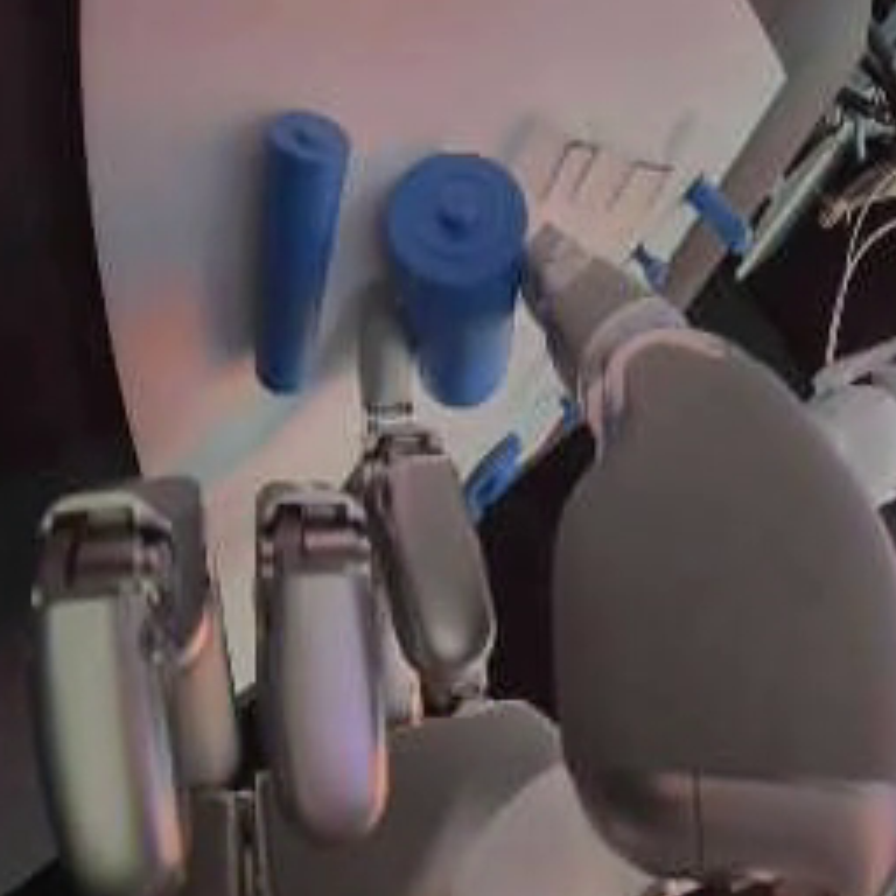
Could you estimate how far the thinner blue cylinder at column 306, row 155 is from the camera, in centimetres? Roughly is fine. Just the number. 7
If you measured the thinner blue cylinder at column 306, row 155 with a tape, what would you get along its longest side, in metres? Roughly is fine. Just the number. 0.05
